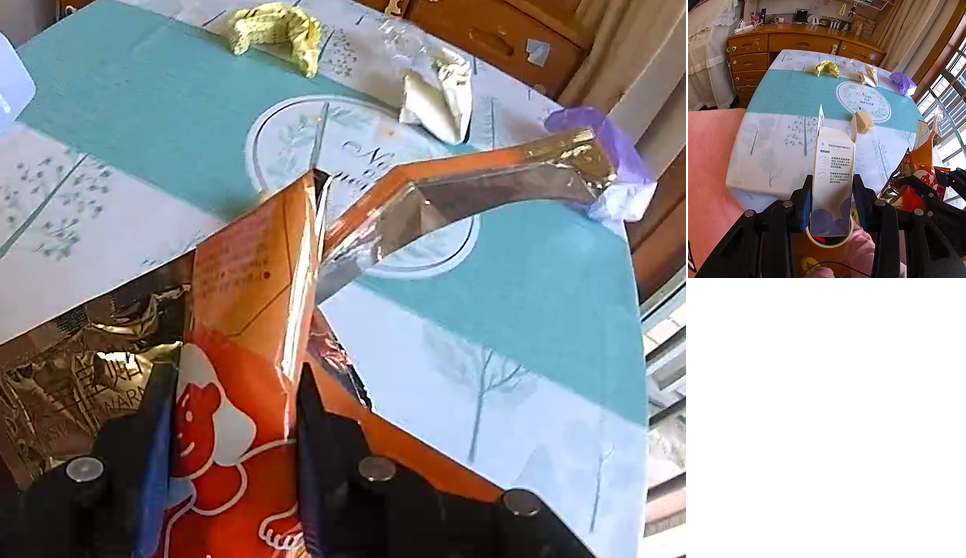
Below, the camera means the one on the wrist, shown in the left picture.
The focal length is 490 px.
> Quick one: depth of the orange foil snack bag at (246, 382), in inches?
3.9 in.
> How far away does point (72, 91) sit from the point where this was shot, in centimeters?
31.2 cm.
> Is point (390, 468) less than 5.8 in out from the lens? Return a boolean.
True
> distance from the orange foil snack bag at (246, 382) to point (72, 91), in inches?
12.9 in.
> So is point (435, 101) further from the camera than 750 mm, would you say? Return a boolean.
False
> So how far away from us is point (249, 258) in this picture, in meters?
0.108 m.
